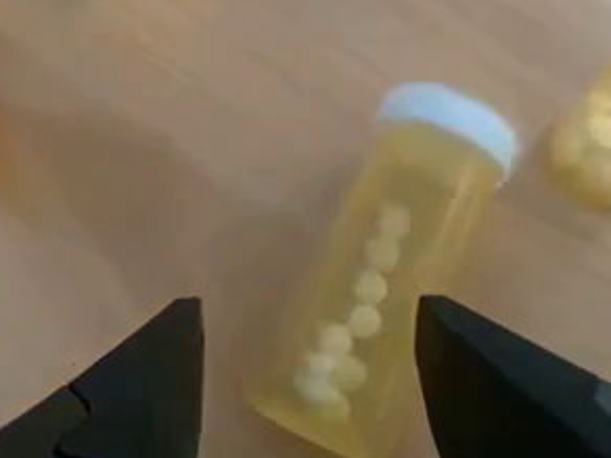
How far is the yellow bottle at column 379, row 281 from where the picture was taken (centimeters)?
About 12.3 centimeters

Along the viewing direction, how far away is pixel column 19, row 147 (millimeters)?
About 140 millimeters

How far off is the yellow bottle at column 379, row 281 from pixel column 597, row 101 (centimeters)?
About 5.2 centimeters

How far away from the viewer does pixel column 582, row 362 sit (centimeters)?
About 13.5 centimeters

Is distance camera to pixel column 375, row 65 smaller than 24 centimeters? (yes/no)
Yes

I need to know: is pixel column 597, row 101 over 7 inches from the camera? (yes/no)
No

